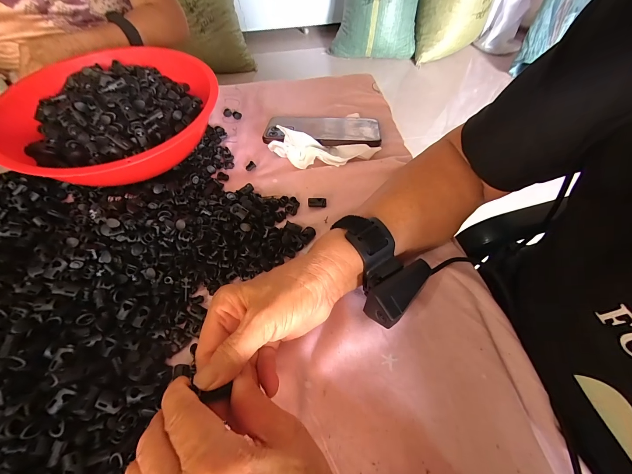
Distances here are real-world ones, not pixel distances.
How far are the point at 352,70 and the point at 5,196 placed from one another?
1632 mm

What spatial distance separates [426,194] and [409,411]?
192 mm

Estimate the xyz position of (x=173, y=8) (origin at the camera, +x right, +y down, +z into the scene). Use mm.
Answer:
(-286, -458, 548)

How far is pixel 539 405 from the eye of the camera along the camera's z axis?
9.21 inches

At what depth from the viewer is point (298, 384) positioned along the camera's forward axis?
236mm

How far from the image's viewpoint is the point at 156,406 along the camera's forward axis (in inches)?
8.58

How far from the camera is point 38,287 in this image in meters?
0.25

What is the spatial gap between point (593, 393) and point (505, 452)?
77 millimetres

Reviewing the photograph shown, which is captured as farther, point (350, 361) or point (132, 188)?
point (132, 188)

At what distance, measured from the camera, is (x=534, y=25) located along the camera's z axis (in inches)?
48.67

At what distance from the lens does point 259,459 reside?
0.432 feet

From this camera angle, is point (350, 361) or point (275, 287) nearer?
point (275, 287)

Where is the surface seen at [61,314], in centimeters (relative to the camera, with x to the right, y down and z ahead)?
(-21.9, 6.6, 23.5)

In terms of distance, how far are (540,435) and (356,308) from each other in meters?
0.18

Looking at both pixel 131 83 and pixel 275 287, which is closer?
pixel 275 287

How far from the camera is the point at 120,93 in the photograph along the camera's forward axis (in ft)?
1.00

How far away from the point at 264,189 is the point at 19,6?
0.54 metres

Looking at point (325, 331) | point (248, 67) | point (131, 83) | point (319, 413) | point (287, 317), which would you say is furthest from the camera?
point (248, 67)

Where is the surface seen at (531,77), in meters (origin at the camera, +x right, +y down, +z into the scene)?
(0.180, -0.133, 0.228)

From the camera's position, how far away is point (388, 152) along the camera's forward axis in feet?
1.26

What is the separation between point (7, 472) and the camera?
18.2 cm

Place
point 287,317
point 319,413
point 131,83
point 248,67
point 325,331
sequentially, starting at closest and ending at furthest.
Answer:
1. point 287,317
2. point 319,413
3. point 325,331
4. point 131,83
5. point 248,67

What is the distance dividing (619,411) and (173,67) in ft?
1.90
